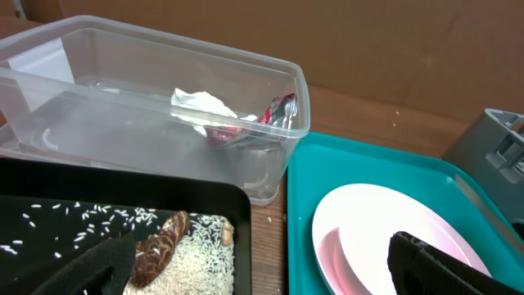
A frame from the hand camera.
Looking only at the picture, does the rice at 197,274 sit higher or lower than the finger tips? Lower
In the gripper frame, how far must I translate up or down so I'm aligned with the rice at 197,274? Down: 12.3 cm
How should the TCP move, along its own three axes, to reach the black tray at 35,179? Left: 20.6 cm, down: 5.9 cm, forward: 13.0 cm
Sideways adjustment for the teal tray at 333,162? Right: 10.5 cm
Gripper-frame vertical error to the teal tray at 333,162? Down: 12.0 cm
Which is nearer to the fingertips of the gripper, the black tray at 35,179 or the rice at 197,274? The rice
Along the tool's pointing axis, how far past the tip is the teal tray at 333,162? 27.4 cm
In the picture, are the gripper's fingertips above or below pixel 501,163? Below
